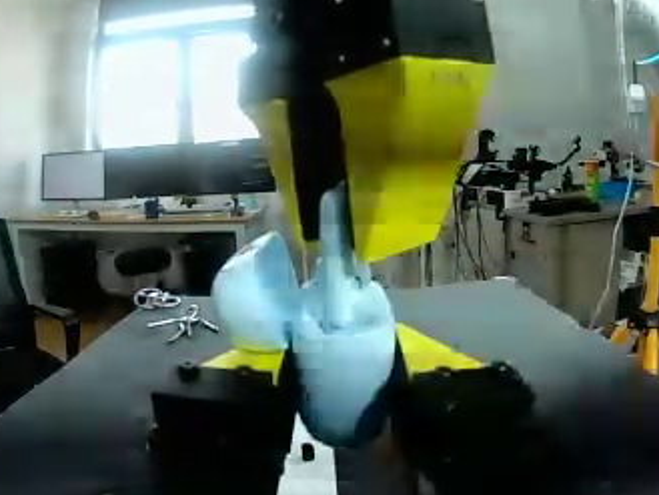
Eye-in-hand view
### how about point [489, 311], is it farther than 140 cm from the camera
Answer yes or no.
no

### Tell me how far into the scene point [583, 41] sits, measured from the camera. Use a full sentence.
Point [583, 41] lies at roughly 248.0 cm from the camera.

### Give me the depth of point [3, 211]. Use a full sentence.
From the lens, point [3, 211] is about 214.9 cm away.

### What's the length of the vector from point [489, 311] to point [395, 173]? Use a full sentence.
Measured in 3D, the distance from point [489, 311] to point [395, 173] is 59.9 cm.

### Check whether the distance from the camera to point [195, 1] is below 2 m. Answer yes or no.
no

